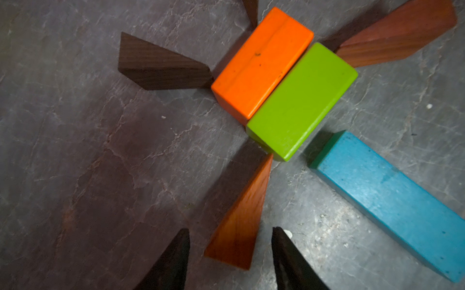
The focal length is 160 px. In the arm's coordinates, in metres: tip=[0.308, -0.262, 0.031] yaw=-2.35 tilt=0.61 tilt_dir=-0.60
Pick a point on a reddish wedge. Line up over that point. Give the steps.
Reddish wedge: at (239, 215)
Where the gripper would land: (230, 236)
Gap right in the picture ≈ 0.005 m
Gap up in the picture ≈ 0.013 m
Picture right, in the arm's axes = (cos(yaw), sin(yaw)) = (cos(-2.35), sin(-2.35)) = (-0.703, -0.711)
Picture up, in the arm's axes = (-sin(yaw), cos(yaw)) = (0.711, -0.703)
Move = gap right × picture right + gap up × picture up = 0.005 × (-0.703, -0.711) + 0.013 × (0.711, -0.703) = (0.006, -0.013) m
Target = tip + move = (0.308, -0.262) + (0.006, -0.013) = (0.314, -0.275) m
Length of the move = √(0.006² + (-0.013)²) = 0.014 m
Lined up before moving (within 0.02 m)? 0.014 < 0.02, so yes
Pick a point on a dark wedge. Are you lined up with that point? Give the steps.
Dark wedge: at (161, 68)
Where the gripper would land: (230, 236)
Gap right in the picture ≈ -0.043 m
Gap up in the picture ≈ 0.096 m
Picture right, in the arm's axes = (cos(yaw), sin(yaw)) = (cos(-2.35), sin(-2.35)) = (-0.703, -0.711)
Picture up, in the arm's axes = (-sin(yaw), cos(yaw)) = (0.711, -0.703)
Move = gap right × picture right + gap up × picture up = -0.043 × (-0.703, -0.711) + 0.096 × (0.711, -0.703) = (0.098, -0.037) m
Target = tip + move = (0.308, -0.262) + (0.098, -0.037) = (0.406, -0.299) m
Length of the move = √(0.098² + (-0.037)²) = 0.105 m
Lined up (within 0.02 m)? 0.105 ≥ 0.02, so no
